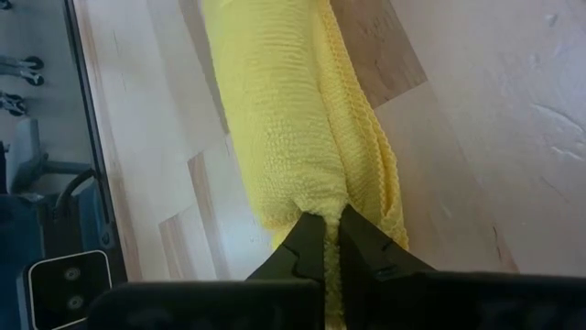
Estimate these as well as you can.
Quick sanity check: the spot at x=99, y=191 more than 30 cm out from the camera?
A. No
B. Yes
A
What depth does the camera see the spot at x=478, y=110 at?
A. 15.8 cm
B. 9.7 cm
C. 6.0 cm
B
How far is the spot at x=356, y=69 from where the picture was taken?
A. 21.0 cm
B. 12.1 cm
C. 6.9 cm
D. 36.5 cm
B
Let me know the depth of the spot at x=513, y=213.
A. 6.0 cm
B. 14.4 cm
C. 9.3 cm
C
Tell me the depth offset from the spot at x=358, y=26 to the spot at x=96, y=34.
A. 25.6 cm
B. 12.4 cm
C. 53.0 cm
B
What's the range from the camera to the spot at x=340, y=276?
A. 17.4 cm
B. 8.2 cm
B
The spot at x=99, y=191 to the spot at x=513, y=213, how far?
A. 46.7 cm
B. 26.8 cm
B
